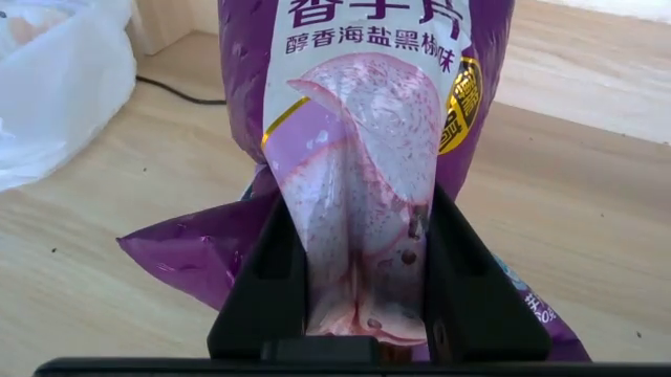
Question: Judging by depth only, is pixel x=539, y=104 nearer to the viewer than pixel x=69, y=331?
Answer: no

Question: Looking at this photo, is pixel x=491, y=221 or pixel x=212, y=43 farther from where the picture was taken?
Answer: Pixel x=212, y=43 is deeper.

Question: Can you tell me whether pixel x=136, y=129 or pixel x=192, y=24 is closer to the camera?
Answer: It's pixel x=136, y=129.

